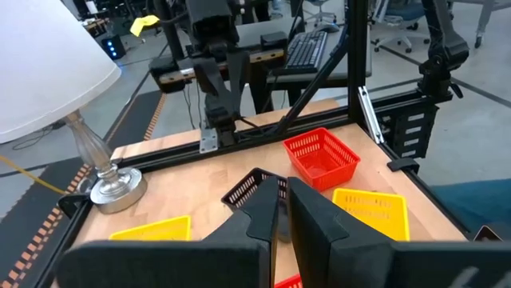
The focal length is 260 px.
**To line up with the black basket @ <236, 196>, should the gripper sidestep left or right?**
left

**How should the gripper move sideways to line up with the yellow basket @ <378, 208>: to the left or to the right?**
right

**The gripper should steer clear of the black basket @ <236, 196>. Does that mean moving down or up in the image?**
up

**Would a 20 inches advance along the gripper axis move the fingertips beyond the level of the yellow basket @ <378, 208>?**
yep

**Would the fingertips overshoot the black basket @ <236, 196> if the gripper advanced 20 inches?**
yep

